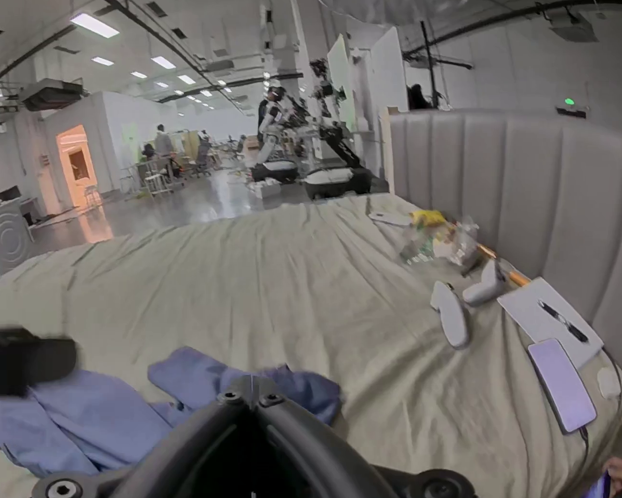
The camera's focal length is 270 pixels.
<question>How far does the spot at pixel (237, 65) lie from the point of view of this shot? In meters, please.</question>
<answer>6.713</answer>
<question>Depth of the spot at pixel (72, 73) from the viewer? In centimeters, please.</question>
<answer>433.9</answer>
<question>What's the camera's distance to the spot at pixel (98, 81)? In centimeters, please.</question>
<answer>510.8</answer>
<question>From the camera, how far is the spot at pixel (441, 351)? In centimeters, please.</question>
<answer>37.6</answer>
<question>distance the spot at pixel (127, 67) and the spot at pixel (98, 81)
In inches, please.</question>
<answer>38.7</answer>
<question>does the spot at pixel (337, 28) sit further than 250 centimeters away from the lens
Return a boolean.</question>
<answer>True</answer>
